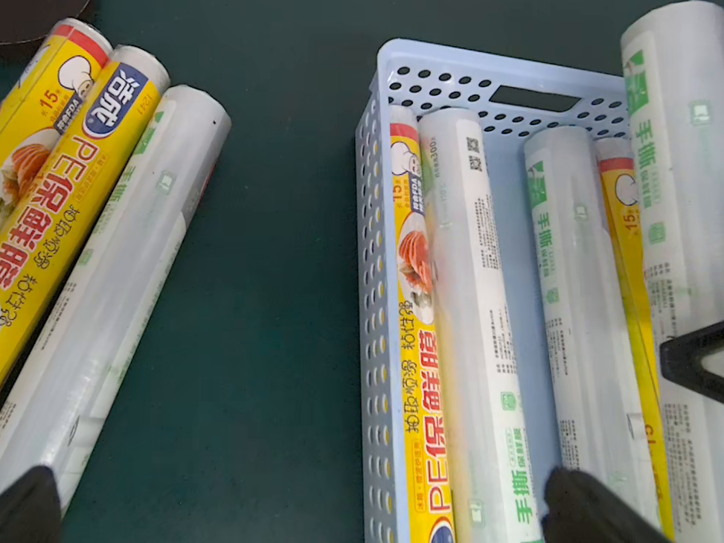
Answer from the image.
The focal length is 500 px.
Question: What's the lateral misalignment of the white green-printed roll at (694, 216) relative to the jaws?
a: left 7.5 inches
b: right 7.5 inches
Answer: b

Question: how much further forward from fingertips to the white green-printed roll at (694, 216)
a: 6.3 inches
b: 12.3 inches
Answer: a

